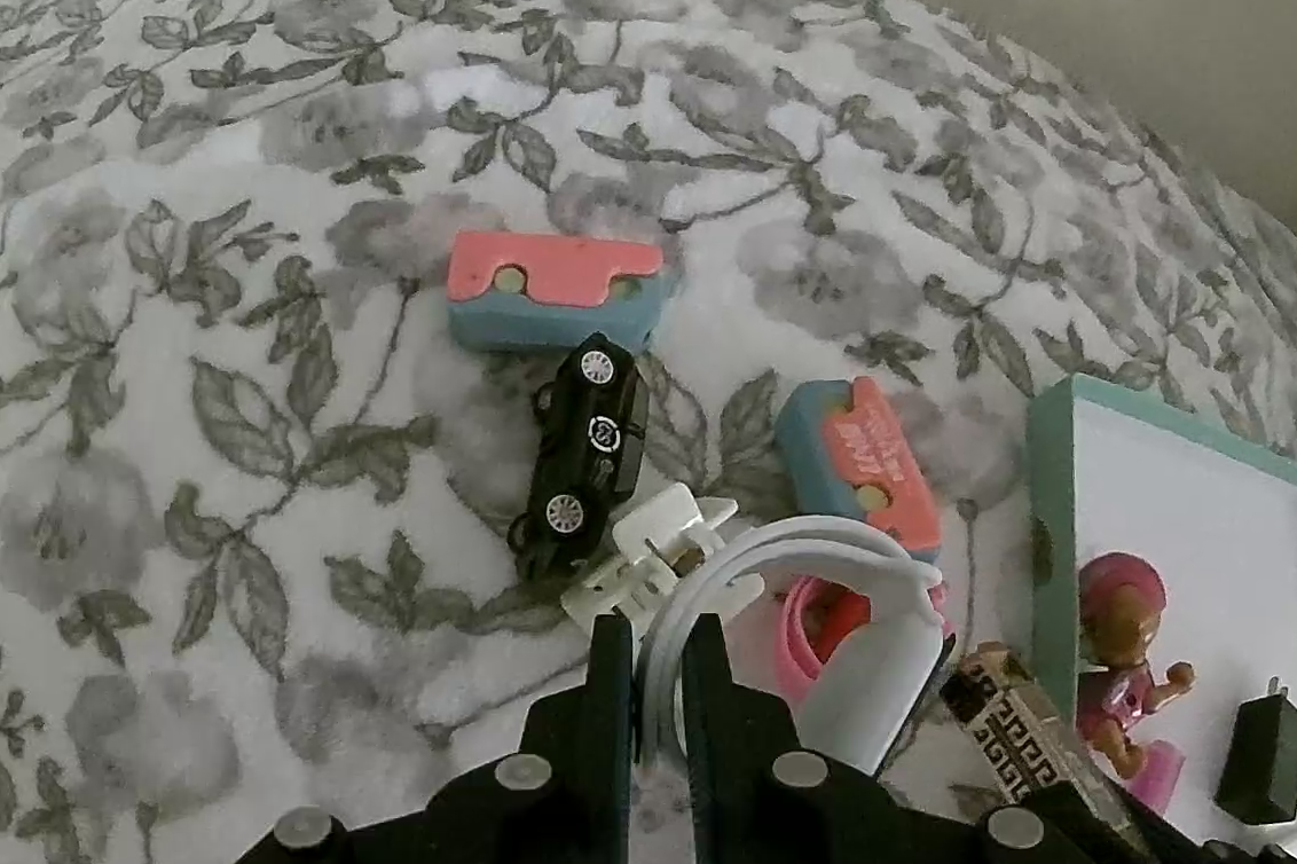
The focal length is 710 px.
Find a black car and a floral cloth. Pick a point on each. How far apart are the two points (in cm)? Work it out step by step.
Black car: at (595, 405), depth ≈ 19.0 cm
Floral cloth: at (131, 487), depth ≈ 18.4 cm
Offset in the image plane ≈ 15.5 cm
Depth offset = 19.0 - 18.4 = 0.6 cm
Total distance = √(offset in the image plane² + depth offset²) = √(15.5² + 0.6²) = 15.5 cm
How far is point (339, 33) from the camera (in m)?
0.273
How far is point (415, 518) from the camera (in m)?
0.200
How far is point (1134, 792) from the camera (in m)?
0.195
